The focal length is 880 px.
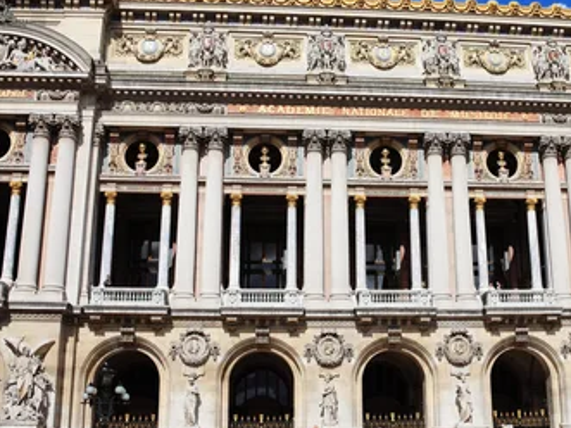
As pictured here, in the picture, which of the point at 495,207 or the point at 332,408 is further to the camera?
the point at 495,207

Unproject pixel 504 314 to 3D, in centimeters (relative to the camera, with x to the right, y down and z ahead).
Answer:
(944, 437, 3741)

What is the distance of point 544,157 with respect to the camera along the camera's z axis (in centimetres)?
4039

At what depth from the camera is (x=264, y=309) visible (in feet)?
122

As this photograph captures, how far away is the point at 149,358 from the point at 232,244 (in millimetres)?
5935

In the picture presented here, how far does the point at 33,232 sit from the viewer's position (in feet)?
123

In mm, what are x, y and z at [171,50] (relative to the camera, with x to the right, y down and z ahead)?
(-5263, -7580, 41157)

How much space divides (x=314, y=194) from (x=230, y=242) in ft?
14.5

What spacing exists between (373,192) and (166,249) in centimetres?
957

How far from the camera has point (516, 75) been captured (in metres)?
41.5

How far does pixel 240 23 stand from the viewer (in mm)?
41437

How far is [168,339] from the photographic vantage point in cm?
3721

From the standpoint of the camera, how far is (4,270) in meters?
37.4

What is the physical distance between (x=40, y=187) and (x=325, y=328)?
13.4 metres

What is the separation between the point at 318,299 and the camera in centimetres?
3793

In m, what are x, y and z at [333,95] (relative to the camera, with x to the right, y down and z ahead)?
(2.21, -5.41, 40.03)

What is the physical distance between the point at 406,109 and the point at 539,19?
8.32 meters

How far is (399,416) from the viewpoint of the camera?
3983cm

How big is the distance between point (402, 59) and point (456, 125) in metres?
4.15
